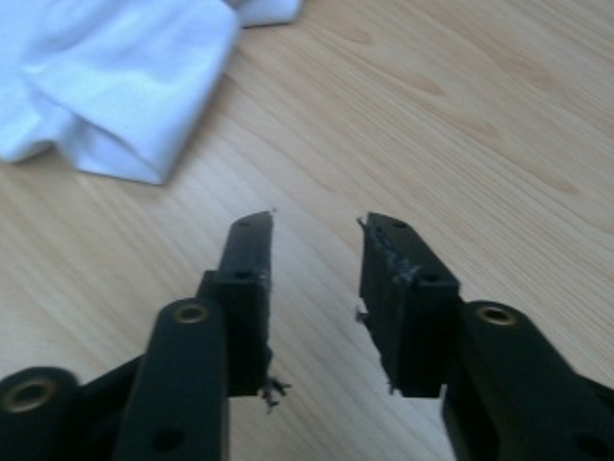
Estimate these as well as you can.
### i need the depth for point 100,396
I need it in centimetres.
6.1 centimetres.

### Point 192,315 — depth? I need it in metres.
0.072 metres.

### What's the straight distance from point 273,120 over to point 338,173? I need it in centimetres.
4.1 centimetres.

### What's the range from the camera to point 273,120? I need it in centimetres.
20.2 centimetres.

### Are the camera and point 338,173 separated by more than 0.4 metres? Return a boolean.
False

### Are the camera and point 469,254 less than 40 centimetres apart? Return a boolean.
True

